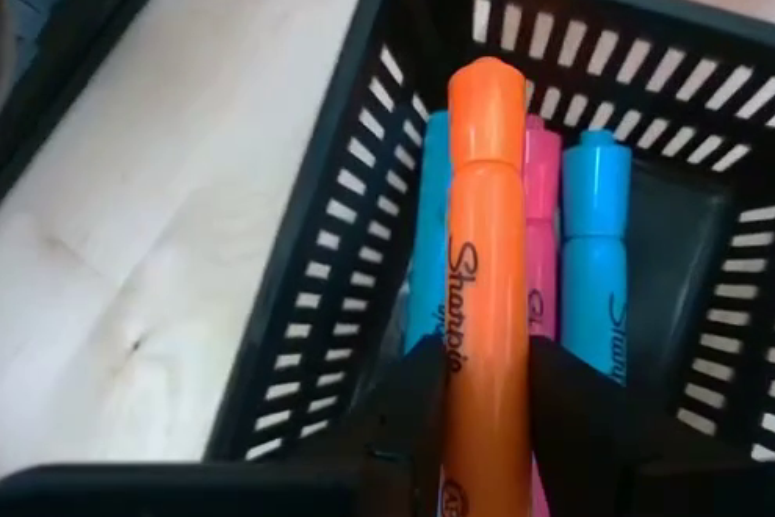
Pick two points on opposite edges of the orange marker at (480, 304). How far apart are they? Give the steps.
Actual size: about 1.5 cm
Endpoints: (446, 304), (526, 304)
Apparent size = 526 - 446 = 80 px
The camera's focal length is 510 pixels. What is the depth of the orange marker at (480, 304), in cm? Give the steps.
Depth = focal length * actual size / apparent size = 510 * 1.5 / 80 = 9.6 cm
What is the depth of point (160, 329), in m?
0.157
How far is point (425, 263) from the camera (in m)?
0.124
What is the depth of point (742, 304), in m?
0.127
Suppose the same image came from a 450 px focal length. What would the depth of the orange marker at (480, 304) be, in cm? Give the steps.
Depth = focal length * actual size / apparent size = 450 * 1.5 / 80 = 8.4 cm
